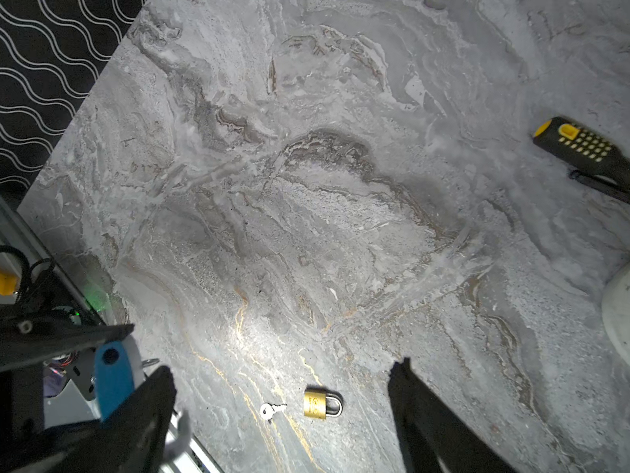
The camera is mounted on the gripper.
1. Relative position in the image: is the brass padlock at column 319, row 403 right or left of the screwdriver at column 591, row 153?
left
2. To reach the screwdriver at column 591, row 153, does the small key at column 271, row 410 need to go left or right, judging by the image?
right
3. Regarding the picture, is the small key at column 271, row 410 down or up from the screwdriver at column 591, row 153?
down
